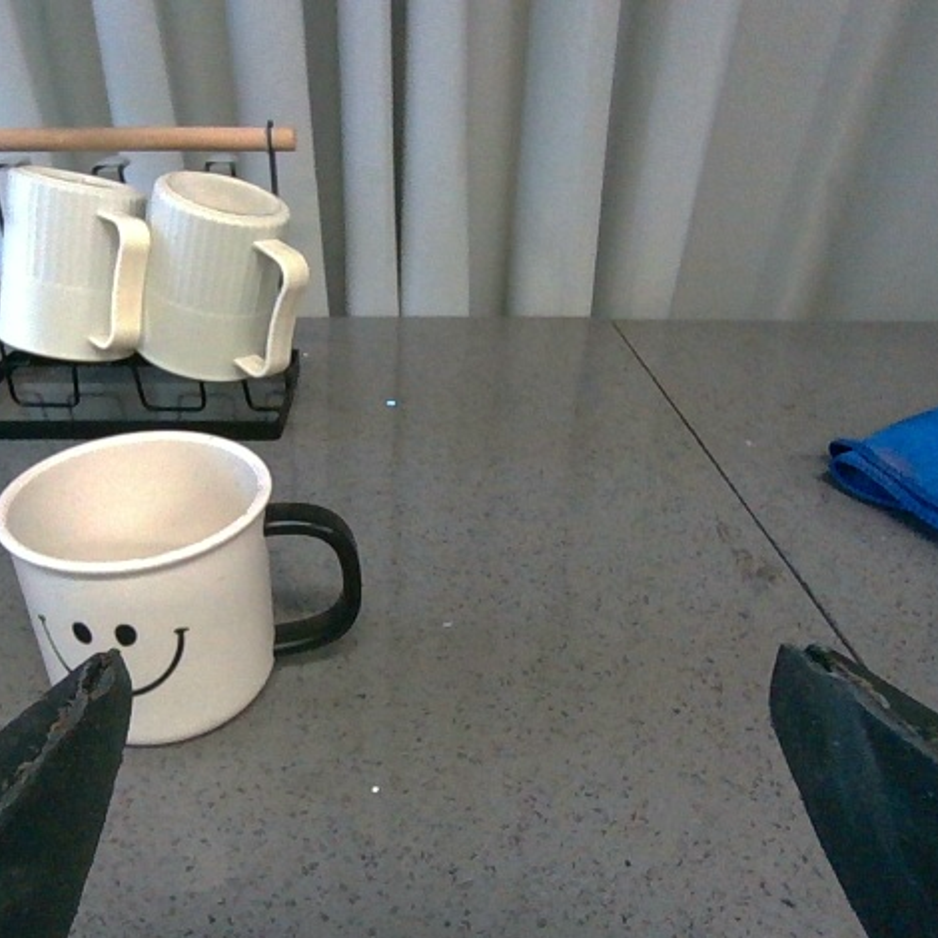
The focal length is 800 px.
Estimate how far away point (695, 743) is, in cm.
29.1
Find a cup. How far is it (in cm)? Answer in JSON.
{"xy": [146, 581], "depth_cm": 24.8}
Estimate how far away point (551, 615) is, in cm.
35.5
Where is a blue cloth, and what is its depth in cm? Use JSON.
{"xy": [937, 464], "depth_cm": 42.2}
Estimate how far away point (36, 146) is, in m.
0.481
